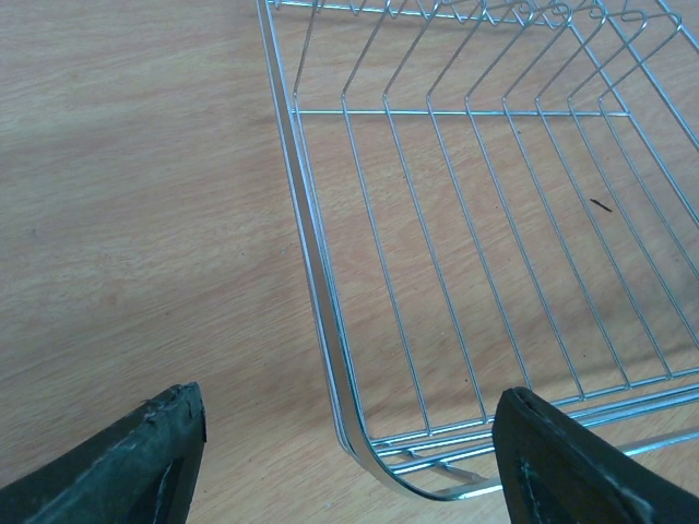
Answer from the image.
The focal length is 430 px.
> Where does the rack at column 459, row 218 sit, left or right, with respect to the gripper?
Right
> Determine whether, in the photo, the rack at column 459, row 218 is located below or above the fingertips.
Above
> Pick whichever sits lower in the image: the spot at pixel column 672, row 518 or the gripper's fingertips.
The spot at pixel column 672, row 518
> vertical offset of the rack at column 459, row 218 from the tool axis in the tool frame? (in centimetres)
2.9 centimetres down
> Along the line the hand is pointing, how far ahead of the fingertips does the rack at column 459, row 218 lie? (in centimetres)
About 20.0 centimetres
